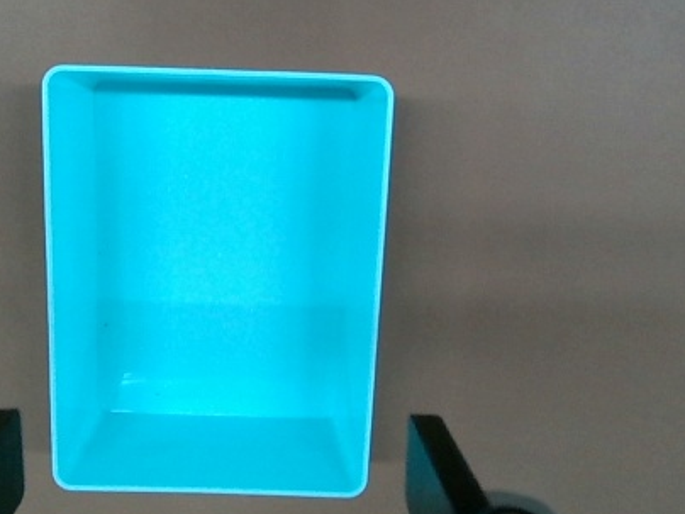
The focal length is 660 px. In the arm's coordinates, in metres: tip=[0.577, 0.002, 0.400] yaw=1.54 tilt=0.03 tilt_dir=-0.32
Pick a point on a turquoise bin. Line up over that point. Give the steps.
Turquoise bin: pixel (216, 199)
Going straight down, the gripper lands at: (250, 191)
Error right in the picture ≈ -0.029 m
Error up in the picture ≈ -0.006 m
Picture right, in the arm's axes = (cos(yaw), sin(yaw)) = (cos(1.54), sin(1.54)) = (0.031, 1.000)
Picture up, in the arm's axes = (-sin(yaw), cos(yaw)) = (-1.000, 0.031)
Move = error right * picture right + error up * picture up = -0.029 * (0.031, 1.000) + (-0.006) * (-1.000, 0.031) = (0.005, -0.029) m
Goal = tip + move = (0.577, 0.002) + (0.005, -0.029) = (0.582, -0.027) m
Distance to move = sqrt(0.005^2 + (-0.029)^2) = 0.029 m
Lined up already (within 0.02 m)? 0.029 >= 0.02, so no
